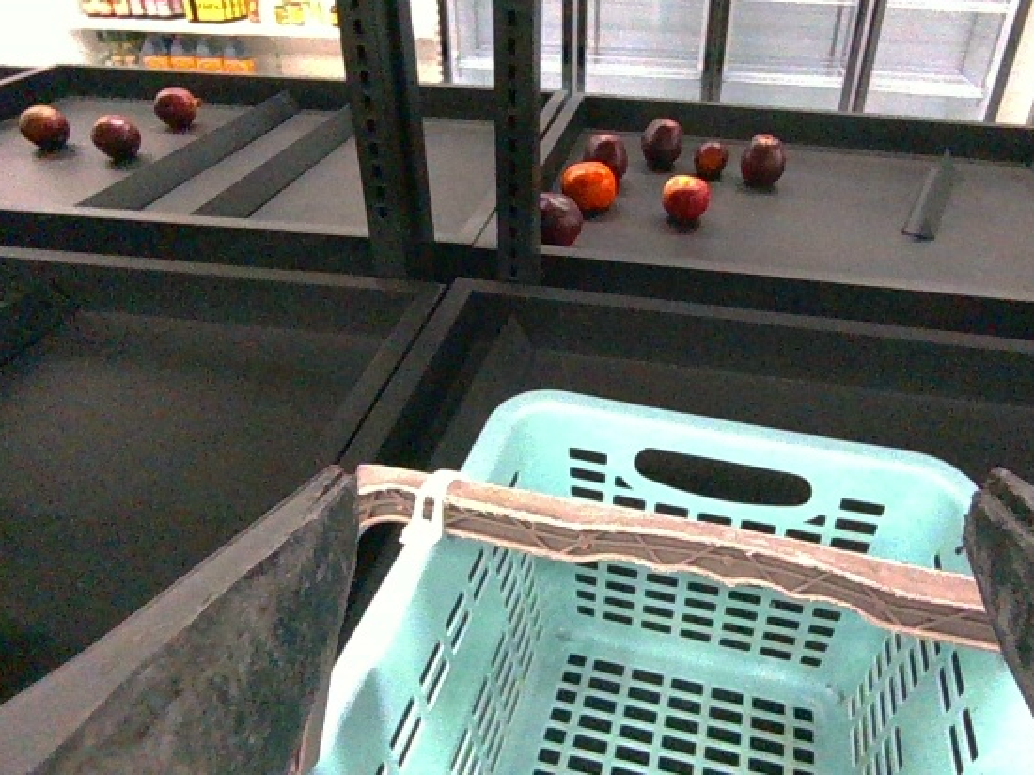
* **required jaw opening for the red apple near <687, 192>:** 0.08 m
* **gripper opening for the orange-red fruit near <589, 183>:** 0.09 m
* **the basket depth estimate:** 0.44 m
